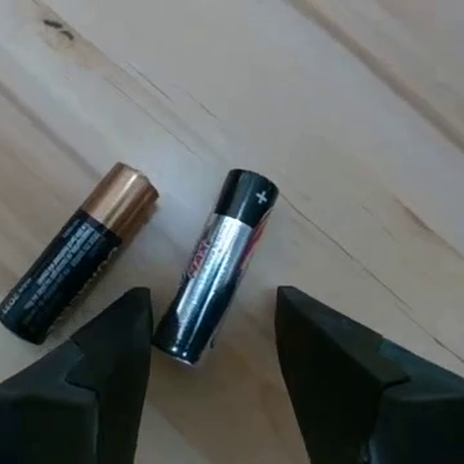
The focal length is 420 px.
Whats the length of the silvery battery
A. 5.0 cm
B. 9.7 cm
A.
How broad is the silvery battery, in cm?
1.4 cm.
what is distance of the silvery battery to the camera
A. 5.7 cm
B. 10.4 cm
B.
